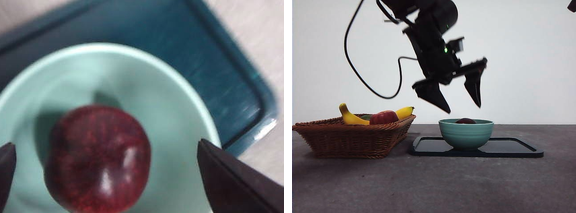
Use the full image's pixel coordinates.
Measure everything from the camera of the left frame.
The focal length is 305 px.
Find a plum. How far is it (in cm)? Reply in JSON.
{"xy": [97, 161], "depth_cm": 14.8}
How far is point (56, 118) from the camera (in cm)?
20.6
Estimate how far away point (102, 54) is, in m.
0.176
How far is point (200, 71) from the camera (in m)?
0.239
